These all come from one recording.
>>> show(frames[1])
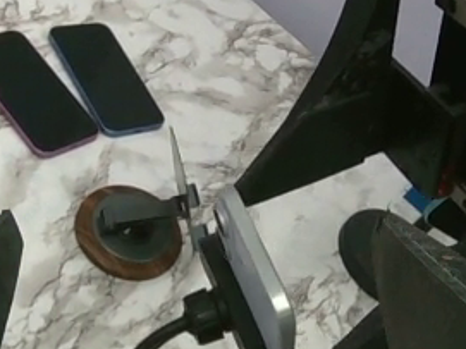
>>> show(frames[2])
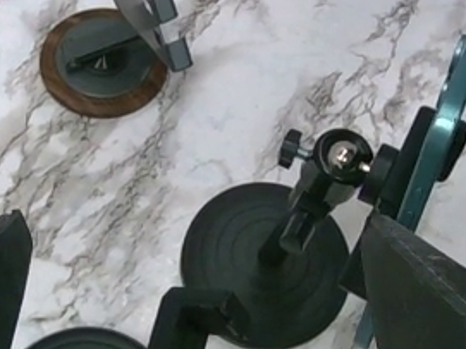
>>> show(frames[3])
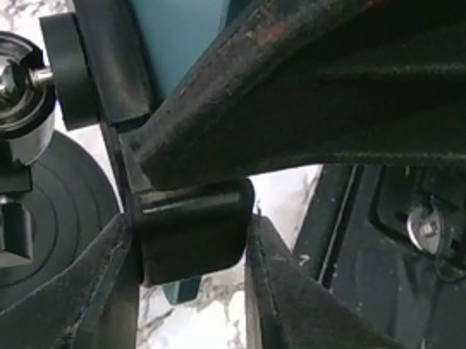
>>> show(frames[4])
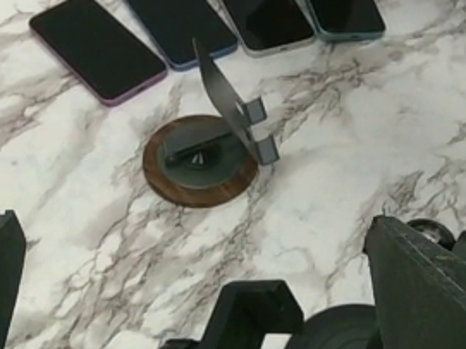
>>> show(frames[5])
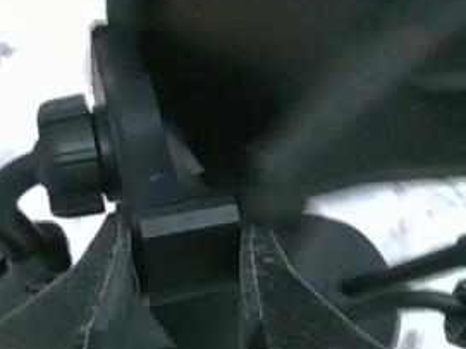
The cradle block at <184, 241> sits 13 cm from the camera.
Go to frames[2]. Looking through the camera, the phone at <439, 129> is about 24 cm away.
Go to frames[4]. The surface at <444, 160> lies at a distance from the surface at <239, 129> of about 18 cm.
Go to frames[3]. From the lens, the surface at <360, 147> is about 11 cm away.
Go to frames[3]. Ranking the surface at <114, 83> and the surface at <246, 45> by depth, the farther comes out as the surface at <114, 83>.
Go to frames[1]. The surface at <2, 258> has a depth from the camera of 14 cm.
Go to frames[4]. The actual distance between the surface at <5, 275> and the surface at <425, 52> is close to 56 cm.
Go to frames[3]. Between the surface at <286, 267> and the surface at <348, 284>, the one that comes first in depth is the surface at <286, 267>.
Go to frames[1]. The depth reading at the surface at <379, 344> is 23 cm.
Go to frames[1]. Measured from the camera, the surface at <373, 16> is 27 cm away.
